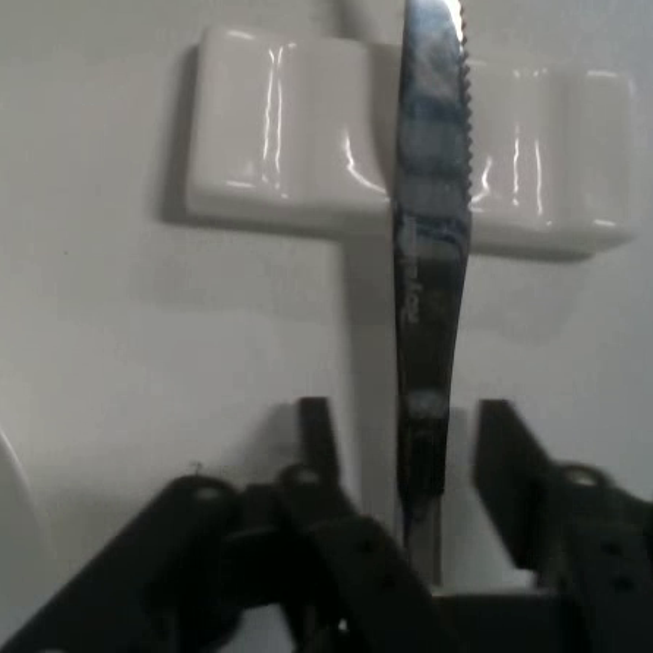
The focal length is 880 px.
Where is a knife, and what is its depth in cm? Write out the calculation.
Pixel: (435, 144)
Opposite edges: (394, 266), (464, 266)
Apparent size = 464 - 394 = 70 px
True size ≈ 1.6 cm
Distance from the camera = focal length × true size / apparent size = 880 × 1.6 / 70 = 20.1 cm
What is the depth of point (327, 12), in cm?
22.1
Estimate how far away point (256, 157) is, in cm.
19.8
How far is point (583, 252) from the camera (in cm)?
22.3
